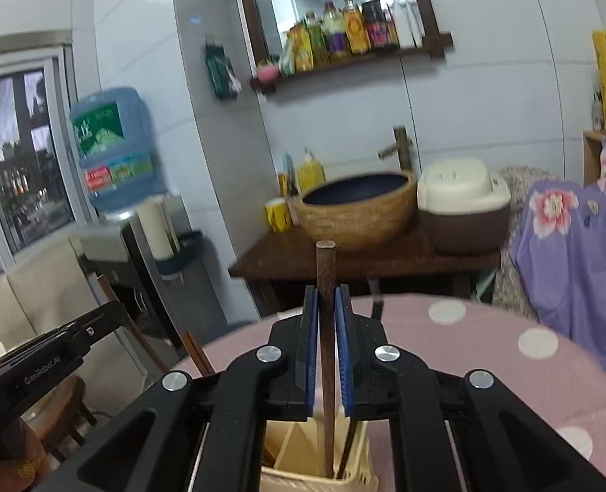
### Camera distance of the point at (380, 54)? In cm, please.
Estimated at 83.2 cm.

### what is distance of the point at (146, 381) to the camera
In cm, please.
About 111.5 cm from the camera.

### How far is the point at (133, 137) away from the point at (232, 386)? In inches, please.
I get 38.7 in.

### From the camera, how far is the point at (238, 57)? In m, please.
It's about 1.018 m away.

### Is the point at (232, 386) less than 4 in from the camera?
yes

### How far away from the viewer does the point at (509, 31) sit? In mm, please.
The depth is 677 mm.

